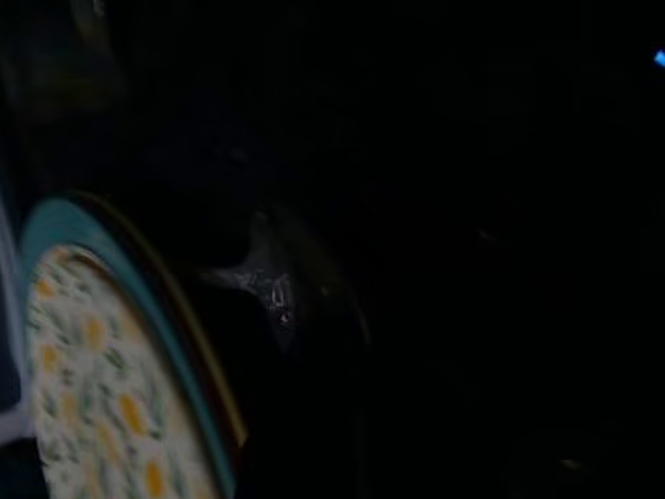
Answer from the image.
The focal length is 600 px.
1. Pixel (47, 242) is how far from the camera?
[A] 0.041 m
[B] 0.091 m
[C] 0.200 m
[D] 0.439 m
C
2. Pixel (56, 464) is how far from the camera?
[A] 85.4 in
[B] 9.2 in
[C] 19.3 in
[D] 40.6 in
B
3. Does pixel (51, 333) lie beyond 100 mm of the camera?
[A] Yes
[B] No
A
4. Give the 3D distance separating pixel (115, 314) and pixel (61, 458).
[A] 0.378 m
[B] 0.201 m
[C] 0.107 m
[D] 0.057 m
C
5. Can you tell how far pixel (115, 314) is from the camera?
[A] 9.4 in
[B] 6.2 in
B
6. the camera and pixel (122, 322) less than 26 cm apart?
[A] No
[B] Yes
B
